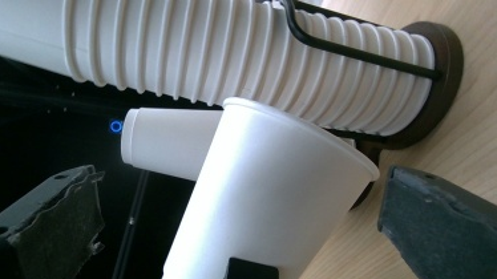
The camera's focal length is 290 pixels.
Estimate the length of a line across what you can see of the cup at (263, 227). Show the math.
True size: about 5.9 cm
Edge pixels: (191, 200), (319, 248)
Apparent size = sqrt((319 - 191)^2 + (248 - 200)^2) = 137 px
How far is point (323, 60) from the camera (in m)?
0.200
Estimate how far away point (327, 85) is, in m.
0.207
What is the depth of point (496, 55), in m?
0.180
